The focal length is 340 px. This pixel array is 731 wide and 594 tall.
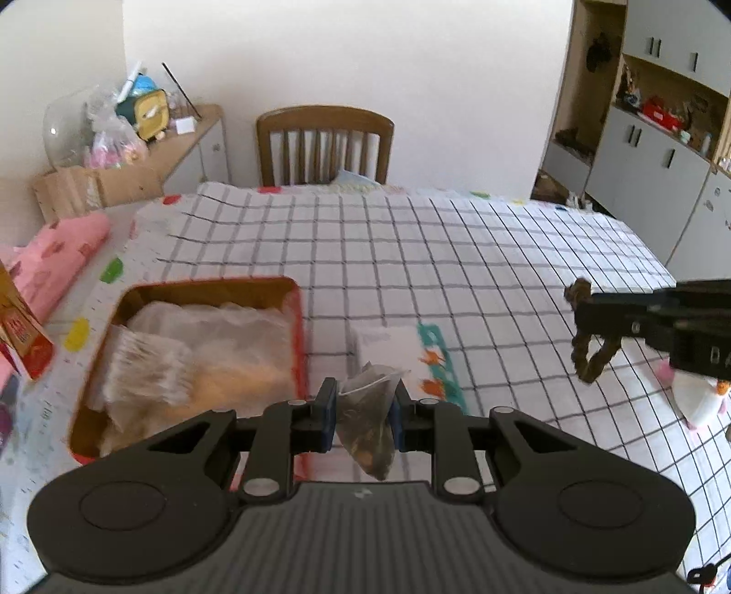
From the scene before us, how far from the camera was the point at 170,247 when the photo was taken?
16.14 inches

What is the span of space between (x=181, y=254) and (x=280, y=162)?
0.82 m

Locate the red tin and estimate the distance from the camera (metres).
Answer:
(300,320), 0.272 metres

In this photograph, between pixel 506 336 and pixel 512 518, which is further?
pixel 506 336

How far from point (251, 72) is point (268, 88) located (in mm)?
86

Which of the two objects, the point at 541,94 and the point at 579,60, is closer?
the point at 541,94

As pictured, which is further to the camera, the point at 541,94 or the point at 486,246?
the point at 541,94

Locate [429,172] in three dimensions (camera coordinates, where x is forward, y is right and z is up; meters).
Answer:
(1.257, 0.262, 0.517)

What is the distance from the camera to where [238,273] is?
399 millimetres

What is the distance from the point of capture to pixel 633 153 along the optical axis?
1640mm

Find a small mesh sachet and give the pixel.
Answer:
(367, 430)

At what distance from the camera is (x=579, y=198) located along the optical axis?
2.28m

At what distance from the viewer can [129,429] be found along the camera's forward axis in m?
0.20

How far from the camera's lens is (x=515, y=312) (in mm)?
379

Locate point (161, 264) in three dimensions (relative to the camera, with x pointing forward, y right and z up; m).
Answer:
(0.389, -0.262, 0.052)

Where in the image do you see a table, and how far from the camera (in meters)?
(456,257), 0.448 meters

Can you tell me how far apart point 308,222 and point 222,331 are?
26.4cm

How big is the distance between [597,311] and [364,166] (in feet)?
3.41

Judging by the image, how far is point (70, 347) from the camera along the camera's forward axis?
28.9cm

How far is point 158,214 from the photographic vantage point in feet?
1.60
